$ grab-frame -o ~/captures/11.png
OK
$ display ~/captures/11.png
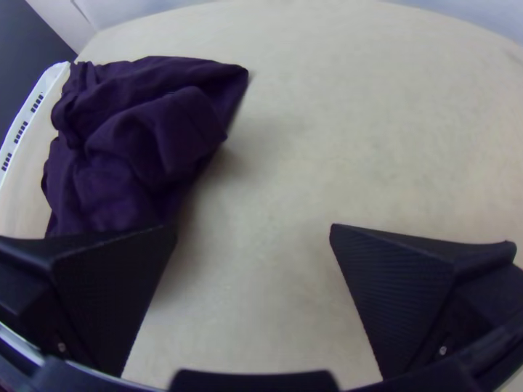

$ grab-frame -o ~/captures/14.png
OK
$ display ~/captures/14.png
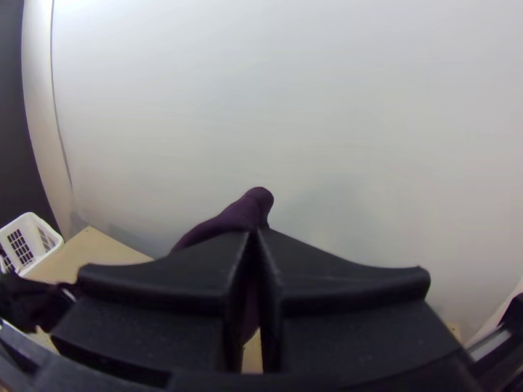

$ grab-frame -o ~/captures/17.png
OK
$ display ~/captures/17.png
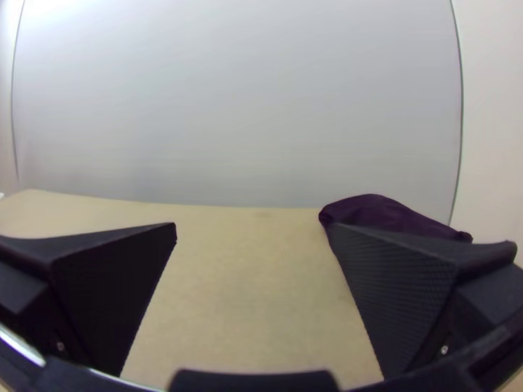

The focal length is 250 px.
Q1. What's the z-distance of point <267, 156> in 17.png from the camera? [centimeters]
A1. 65.4

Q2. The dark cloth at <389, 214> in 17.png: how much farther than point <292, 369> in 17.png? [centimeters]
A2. 19.3

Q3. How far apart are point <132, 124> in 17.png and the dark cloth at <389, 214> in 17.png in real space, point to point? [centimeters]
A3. 71.3

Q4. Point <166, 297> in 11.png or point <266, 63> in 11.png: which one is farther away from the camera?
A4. point <266, 63> in 11.png

